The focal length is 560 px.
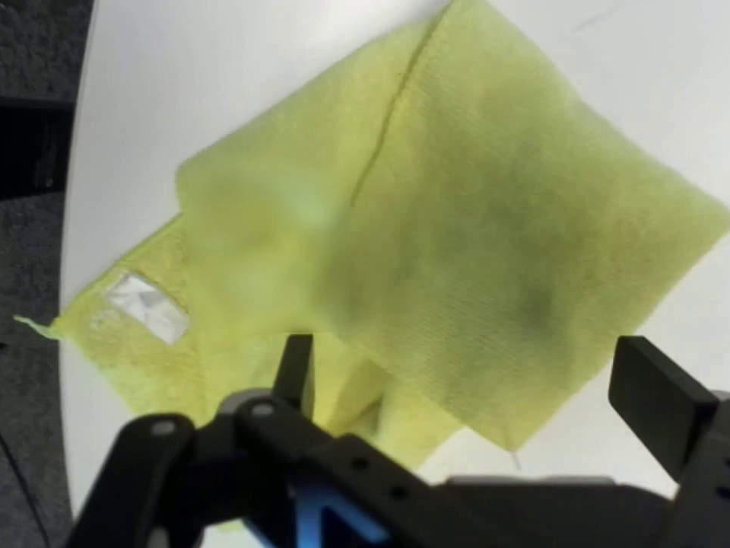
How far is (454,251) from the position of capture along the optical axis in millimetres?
199

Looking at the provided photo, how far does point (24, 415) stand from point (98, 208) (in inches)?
44.99

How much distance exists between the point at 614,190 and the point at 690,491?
118mm

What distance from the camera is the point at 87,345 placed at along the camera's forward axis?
255 millimetres

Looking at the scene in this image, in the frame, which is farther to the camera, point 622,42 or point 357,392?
point 357,392

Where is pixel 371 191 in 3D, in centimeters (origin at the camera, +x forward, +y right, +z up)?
(19.8, 0.2, 2.9)

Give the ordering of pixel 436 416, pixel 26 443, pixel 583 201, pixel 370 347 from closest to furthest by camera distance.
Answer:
1. pixel 583 201
2. pixel 370 347
3. pixel 436 416
4. pixel 26 443

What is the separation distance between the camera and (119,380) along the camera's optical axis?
25.9 cm

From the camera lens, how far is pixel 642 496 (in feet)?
0.306

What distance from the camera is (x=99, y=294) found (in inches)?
9.76

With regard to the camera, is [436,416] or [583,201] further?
[436,416]

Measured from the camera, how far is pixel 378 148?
193 millimetres

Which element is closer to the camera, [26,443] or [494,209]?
[494,209]

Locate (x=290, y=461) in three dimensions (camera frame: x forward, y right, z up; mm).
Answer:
(95, -13, -32)

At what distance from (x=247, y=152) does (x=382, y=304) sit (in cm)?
7.3

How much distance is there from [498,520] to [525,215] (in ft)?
0.409

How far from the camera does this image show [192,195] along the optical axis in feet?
0.655

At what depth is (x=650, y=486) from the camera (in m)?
0.242

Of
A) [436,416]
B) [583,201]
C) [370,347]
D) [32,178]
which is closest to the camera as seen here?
[583,201]

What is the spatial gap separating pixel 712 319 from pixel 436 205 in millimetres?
120

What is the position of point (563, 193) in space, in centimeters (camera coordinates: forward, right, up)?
(18.6, 6.6, 2.7)

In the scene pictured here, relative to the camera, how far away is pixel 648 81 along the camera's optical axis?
20.1 centimetres

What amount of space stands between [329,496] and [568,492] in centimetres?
4.0
